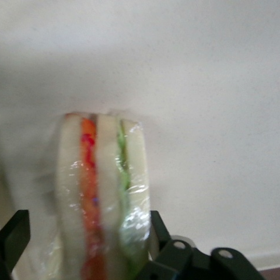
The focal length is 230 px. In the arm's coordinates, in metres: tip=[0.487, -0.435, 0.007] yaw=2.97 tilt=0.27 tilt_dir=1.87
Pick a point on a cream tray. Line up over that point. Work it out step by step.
Cream tray: pixel (199, 87)
Spot straight below the gripper: (89, 208)
Gap right in the picture ≈ 0.074 m
Gap up in the picture ≈ 0.087 m
Picture right, in the arm's axes = (cos(yaw), sin(yaw)) = (cos(2.97), sin(2.97)) = (-0.985, 0.171)
Picture up, in the arm's axes = (-sin(yaw), cos(yaw)) = (-0.171, -0.985)
Move = gap right × picture right + gap up × picture up = 0.074 × (-0.985, 0.171) + 0.087 × (-0.171, -0.985) = (-0.088, -0.073) m
New position = tip + move = (0.487, -0.435) + (-0.088, -0.073) = (0.399, -0.508) m
Distance to move = √((-0.088)² + (-0.073)²) = 0.114 m
Already lined up (within 0.02 m)? 0.114 ≥ 0.02, so no
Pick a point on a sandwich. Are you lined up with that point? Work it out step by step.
Sandwich: pixel (101, 193)
Spot straight below the gripper: (89, 208)
Gap right in the picture ≈ 0.006 m
Gap up in the picture ≈ 0.043 m
Picture right, in the arm's axes = (cos(yaw), sin(yaw)) = (cos(2.97), sin(2.97)) = (-0.985, 0.171)
Picture up, in the arm's axes = (-sin(yaw), cos(yaw)) = (-0.171, -0.985)
Move = gap right × picture right + gap up × picture up = 0.006 × (-0.985, 0.171) + 0.043 × (-0.171, -0.985) = (-0.013, -0.041) m
New position = tip + move = (0.487, -0.435) + (-0.013, -0.041) = (0.474, -0.476) m
Distance to move = √((-0.013)² + (-0.041)²) = 0.043 m
Lined up (within 0.02 m)? 0.043 ≥ 0.02, so no
